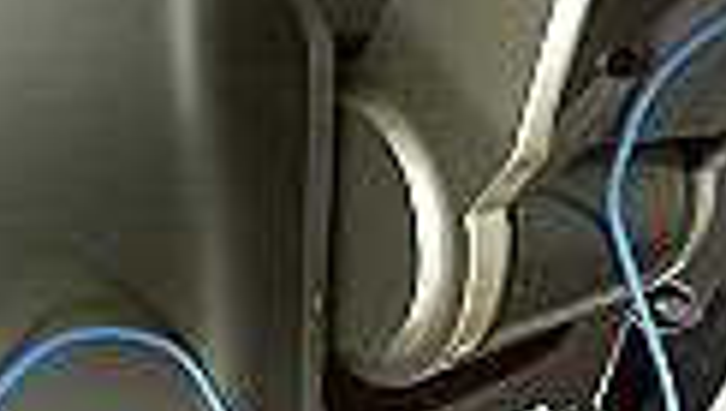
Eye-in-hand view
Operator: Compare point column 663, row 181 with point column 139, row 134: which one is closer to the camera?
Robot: Point column 139, row 134
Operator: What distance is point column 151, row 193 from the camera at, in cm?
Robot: About 19.6 centimetres
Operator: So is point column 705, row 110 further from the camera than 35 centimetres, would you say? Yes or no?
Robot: No
